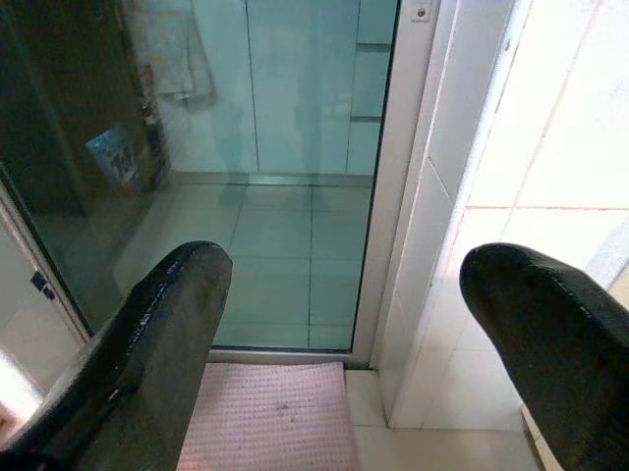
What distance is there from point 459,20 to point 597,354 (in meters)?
0.431

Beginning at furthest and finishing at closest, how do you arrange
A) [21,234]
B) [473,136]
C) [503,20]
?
[21,234] > [473,136] > [503,20]

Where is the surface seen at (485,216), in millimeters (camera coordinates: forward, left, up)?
(442, -190, 17)

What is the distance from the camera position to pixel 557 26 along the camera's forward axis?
32.0cm

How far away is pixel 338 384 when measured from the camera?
854 millimetres

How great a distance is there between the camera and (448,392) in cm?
71.0

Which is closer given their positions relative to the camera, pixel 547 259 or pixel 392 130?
pixel 547 259

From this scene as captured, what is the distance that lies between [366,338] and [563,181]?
54.4 centimetres

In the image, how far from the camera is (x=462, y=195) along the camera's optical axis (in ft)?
1.399

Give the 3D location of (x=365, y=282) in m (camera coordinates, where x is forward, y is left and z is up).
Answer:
(0.749, -0.095, -0.095)

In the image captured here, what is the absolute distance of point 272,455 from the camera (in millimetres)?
750

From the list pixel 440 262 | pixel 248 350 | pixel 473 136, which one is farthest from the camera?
pixel 248 350

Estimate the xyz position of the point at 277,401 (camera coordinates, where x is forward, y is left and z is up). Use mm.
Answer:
(825, 76, -353)

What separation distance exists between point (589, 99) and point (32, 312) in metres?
0.878

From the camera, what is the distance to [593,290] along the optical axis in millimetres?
70

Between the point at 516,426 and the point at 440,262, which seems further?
the point at 516,426

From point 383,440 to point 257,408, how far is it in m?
0.259

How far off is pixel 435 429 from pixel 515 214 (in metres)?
0.554

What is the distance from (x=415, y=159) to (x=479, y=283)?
47.6 cm

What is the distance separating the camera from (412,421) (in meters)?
0.794

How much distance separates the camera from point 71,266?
784 millimetres

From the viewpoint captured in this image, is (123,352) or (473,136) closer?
(123,352)

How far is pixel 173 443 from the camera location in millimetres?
68
